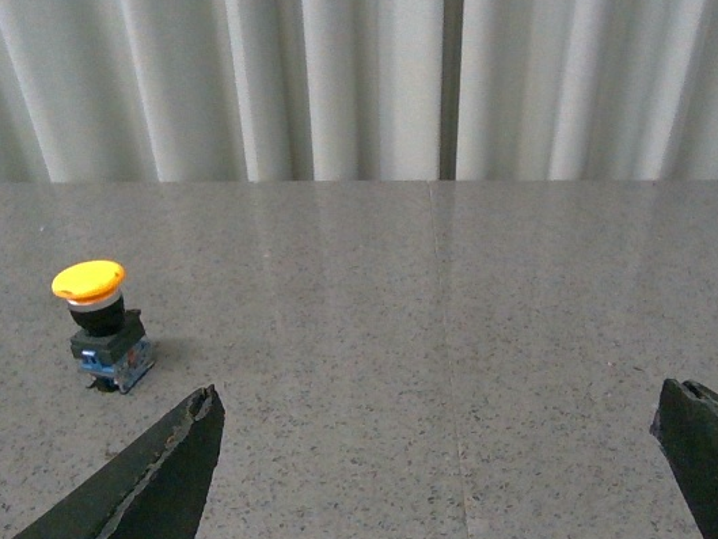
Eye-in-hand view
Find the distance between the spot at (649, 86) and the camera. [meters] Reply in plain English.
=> Relative to the camera, the spot at (649, 86) sits at a depth of 0.625 meters.
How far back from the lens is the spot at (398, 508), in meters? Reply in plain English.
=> From the viewpoint of this photo, the spot at (398, 508) is 0.262 meters away.
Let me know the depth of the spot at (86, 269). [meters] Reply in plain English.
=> From where the picture was taken, the spot at (86, 269) is about 0.327 meters away.
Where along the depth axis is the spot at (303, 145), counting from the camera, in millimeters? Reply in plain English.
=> Seen from the camera, the spot at (303, 145) lies at a depth of 704 millimeters.
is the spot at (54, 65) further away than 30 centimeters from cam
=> yep
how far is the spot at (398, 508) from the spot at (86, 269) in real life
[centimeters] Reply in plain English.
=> The distance from the spot at (86, 269) to the spot at (398, 508) is 22.6 centimeters.
